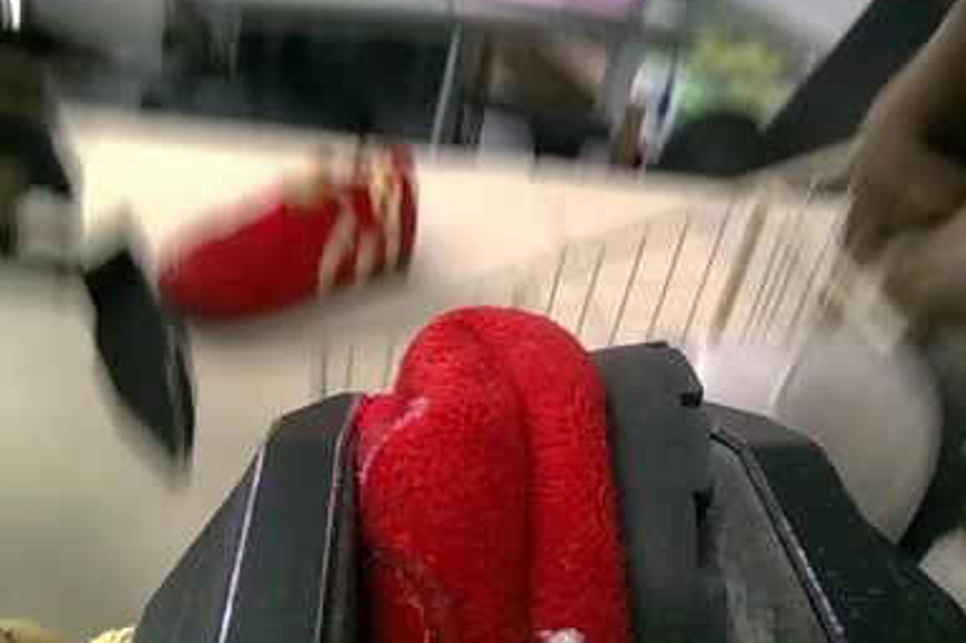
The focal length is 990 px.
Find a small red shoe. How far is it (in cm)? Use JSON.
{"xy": [339, 223], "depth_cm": 53.4}
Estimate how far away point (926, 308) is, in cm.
22.8
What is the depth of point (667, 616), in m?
0.07
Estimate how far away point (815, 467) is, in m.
0.08
